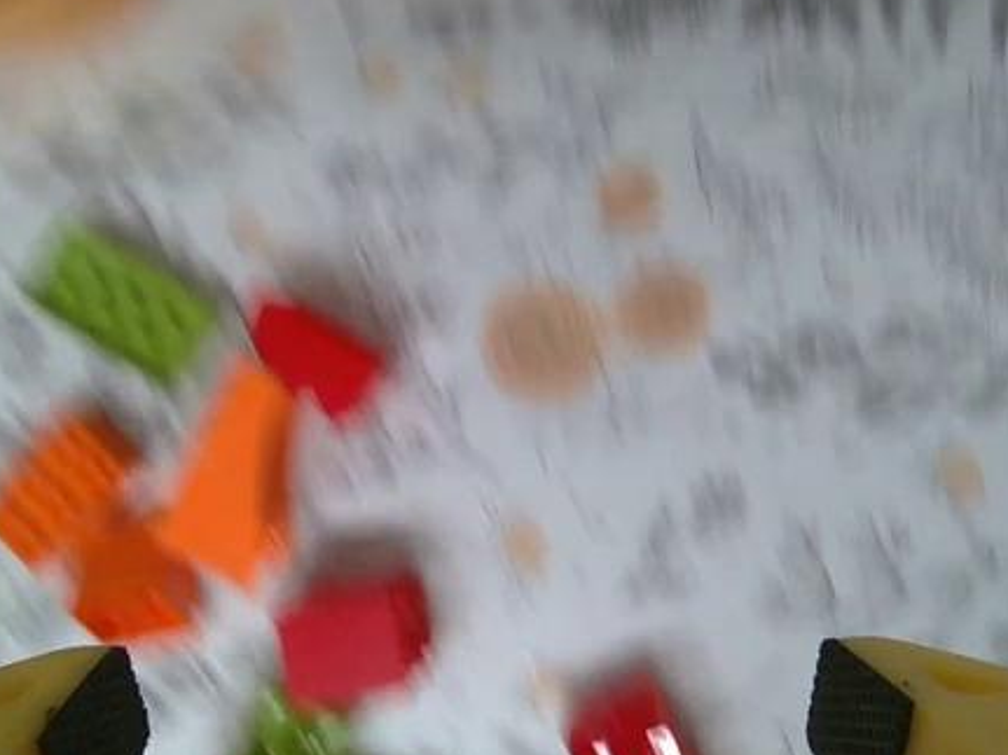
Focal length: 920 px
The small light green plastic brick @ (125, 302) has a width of 3.4 centimeters.
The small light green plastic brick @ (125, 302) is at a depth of 30.9 centimeters.
